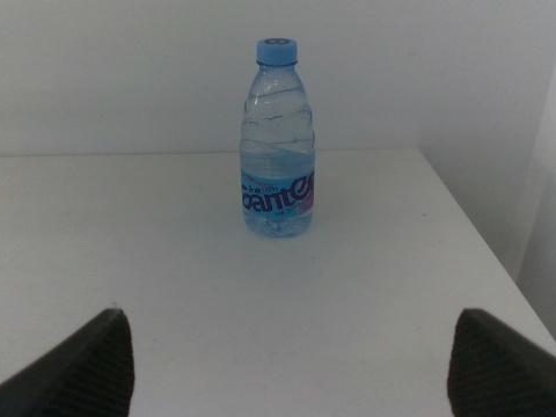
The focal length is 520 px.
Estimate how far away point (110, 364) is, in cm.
10.3
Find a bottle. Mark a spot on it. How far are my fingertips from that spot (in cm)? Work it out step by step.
Where the fingertips would meet: at (293, 347), depth ≈ 11.9 cm
Bottle: at (278, 138), depth ≈ 41.6 cm
Forward = object depth − fingertip depth = 41.6 − 11.9 = 29.7 cm
Right of the fingertips ≈ 0.5 cm
Down from the fingertips ≈ -8.7 cm
Total distance = √(forward² + right² + down²) = √(29.7² + 0.5² + (-8.7)²) = 31.0 cm
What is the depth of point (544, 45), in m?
0.58
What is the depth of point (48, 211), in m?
0.51
